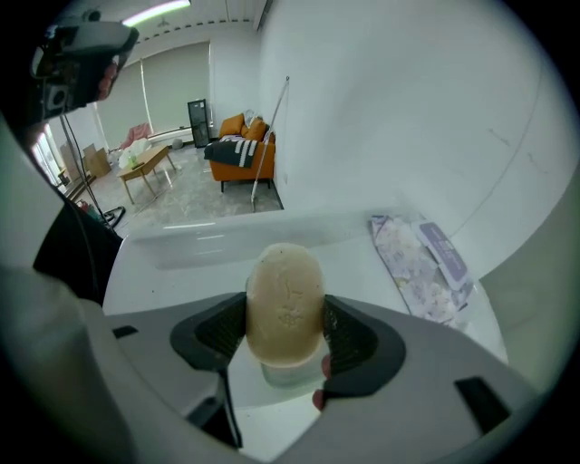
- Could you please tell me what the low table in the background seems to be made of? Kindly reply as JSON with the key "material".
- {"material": "wood"}
- Tell me if the white sink counter at pixel (173, 258) is beyond 3 inches from the camera. Return a boolean.
- true
- Guess how far pixel (203, 241) is from the lens.
- 6.3 inches
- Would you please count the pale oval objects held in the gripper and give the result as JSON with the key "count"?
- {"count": 1}
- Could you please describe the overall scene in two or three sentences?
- A gripper holds a pale, oval object that looks like a bar of soap above a glossy white surface, with a floral-patterned packet lying to the right. Behind it is a bright room with white walls and a shiny grey floor. An orange sofa with a dark striped blanket and a low table can be seen further back.
- How far away from the viewer does pixel (307, 181) sit?
- 28.1 inches
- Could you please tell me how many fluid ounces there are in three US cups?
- There are 24 US fluid ounces in three US cups.
- Is pixel (386, 152) nearer to the camera than pixel (225, 238), or the other way round?
- pixel (225, 238)
